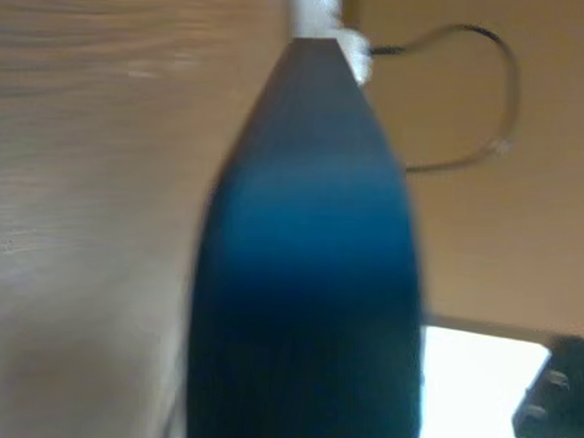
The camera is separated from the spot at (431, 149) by 85 centimetres.
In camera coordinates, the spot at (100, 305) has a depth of 19 centimetres.
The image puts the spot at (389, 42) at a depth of 81 centimetres.
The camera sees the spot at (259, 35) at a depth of 34 centimetres.
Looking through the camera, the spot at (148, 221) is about 22 centimetres away.
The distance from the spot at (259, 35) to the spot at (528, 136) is 61 centimetres.
